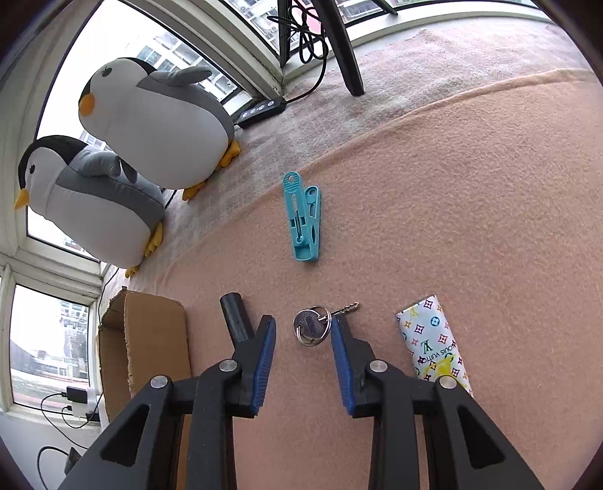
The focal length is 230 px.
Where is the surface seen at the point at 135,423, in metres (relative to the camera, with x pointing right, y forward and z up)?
(-0.050, 0.043, -0.049)

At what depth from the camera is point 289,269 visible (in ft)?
0.510

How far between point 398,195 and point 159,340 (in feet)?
0.693

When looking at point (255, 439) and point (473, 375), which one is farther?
point (255, 439)

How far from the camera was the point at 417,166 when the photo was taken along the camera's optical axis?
4.91 inches

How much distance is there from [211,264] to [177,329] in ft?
0.230

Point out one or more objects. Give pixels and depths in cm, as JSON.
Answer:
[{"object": "patterned white tube", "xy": [433, 343], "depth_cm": 8.9}, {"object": "teal plastic clip", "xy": [304, 222], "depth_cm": 14.1}]

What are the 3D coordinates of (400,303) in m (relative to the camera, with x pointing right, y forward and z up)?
(0.051, 0.112, -0.022)

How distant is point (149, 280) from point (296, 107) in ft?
0.993

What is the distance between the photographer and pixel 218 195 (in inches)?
9.25

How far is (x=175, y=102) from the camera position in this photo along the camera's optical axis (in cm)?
16.5

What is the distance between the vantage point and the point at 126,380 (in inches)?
8.77

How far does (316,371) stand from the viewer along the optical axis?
0.125 meters

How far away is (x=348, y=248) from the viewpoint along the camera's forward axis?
0.448ft

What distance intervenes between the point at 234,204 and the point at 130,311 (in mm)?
138

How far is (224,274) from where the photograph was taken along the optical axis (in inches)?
7.48

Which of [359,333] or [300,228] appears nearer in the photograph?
[359,333]

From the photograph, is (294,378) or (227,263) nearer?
(294,378)
